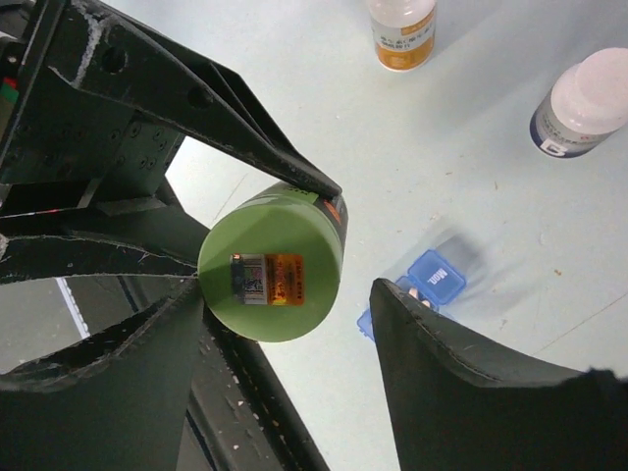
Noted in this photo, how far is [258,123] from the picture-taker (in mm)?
185

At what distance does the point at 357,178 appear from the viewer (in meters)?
0.376

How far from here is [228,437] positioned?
37.5cm

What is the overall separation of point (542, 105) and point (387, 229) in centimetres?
14.5

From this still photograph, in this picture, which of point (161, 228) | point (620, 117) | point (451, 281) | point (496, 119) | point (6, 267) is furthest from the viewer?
point (496, 119)

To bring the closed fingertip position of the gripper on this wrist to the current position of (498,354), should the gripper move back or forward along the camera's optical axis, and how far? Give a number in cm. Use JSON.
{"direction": "back", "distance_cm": 6.7}

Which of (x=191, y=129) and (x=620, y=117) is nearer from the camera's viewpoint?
(x=191, y=129)

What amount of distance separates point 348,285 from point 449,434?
0.290 meters

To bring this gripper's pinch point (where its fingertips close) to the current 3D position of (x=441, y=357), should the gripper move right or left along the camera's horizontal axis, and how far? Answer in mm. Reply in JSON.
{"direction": "right", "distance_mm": 34}

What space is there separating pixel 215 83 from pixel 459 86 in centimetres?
25.7

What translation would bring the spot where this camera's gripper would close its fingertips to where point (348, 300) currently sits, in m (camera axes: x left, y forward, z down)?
(-0.039, 0.218, 0.039)

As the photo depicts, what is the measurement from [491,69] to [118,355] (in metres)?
0.374

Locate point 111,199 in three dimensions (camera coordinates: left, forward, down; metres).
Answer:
(0.089, 0.179, -0.016)

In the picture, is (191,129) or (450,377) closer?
(450,377)

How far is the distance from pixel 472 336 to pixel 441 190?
0.280m

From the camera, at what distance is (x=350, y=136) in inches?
15.02

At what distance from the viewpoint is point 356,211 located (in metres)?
0.373

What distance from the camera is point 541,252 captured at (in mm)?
337

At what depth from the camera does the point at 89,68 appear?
0.353 ft

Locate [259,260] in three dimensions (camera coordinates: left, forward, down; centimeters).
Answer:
(1.8, 14.0, 0.8)

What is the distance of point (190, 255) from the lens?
0.577ft

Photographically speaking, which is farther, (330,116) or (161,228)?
(330,116)

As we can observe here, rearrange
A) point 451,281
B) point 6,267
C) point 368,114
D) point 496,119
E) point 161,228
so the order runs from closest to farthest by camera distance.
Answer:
point 6,267
point 161,228
point 451,281
point 496,119
point 368,114

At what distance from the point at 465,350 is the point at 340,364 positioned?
0.960 feet

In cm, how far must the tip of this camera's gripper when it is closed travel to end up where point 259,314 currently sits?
1.4

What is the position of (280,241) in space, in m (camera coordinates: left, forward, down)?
(0.011, 0.138, 0.002)

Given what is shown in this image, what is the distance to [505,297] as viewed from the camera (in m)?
0.339
